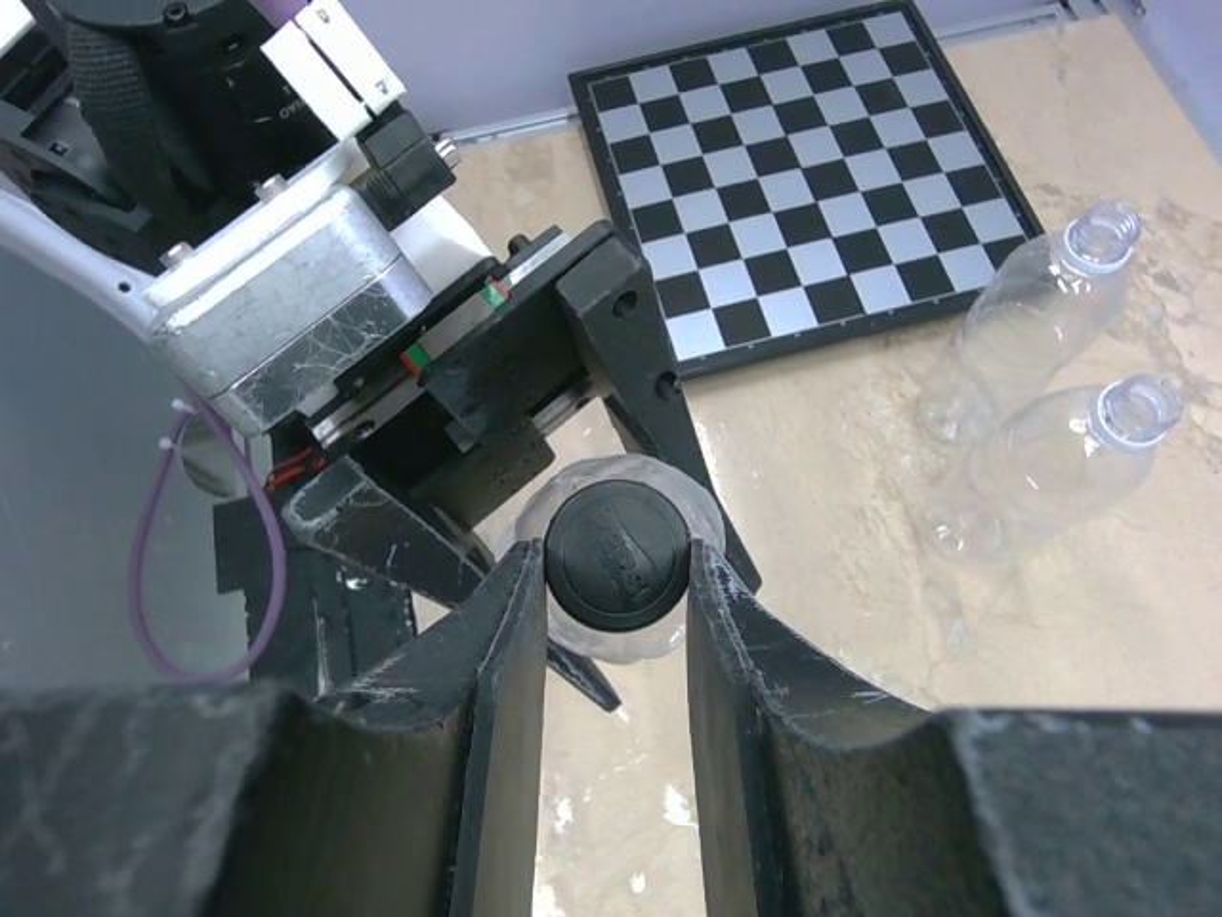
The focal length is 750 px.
Is the breadth of the bottle seen at (x=1058, y=291) smaller than 90 mm?
Answer:
Yes.
Pick the nearer of the chessboard and the bottle seen at (x=1058, y=291). Reply in plain English.
Answer:
Of the chessboard and the bottle seen at (x=1058, y=291), nearest the camera position is the bottle.
What's the as-the-crow-flies distance from the bottle seen at (x=1058, y=291) to the black cap seen at (x=617, y=545)? Reply in plain English.
Answer:
The distance from the bottle seen at (x=1058, y=291) to the black cap seen at (x=617, y=545) is 334 mm.
